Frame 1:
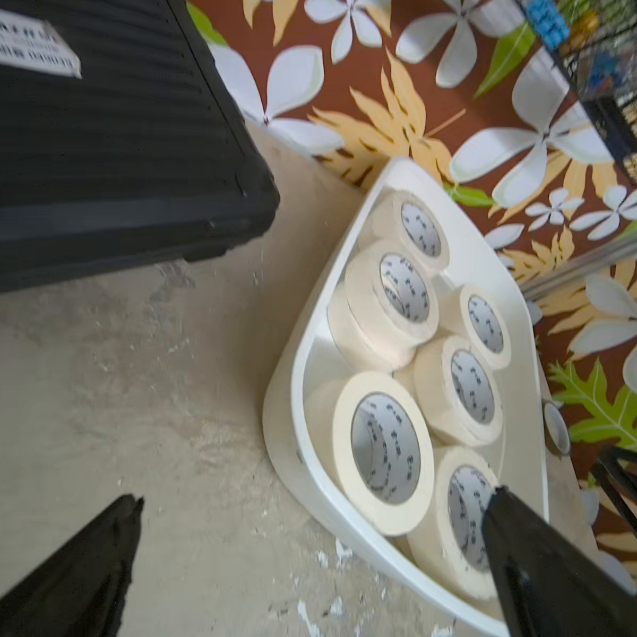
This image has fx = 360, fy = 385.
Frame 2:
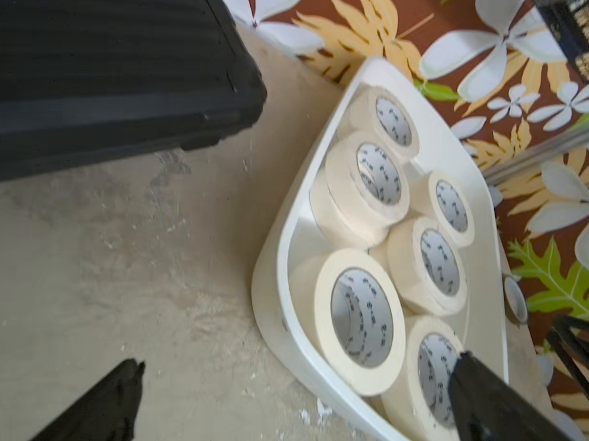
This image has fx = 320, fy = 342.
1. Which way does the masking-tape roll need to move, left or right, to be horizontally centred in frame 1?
left
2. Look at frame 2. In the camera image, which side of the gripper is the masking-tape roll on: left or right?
right
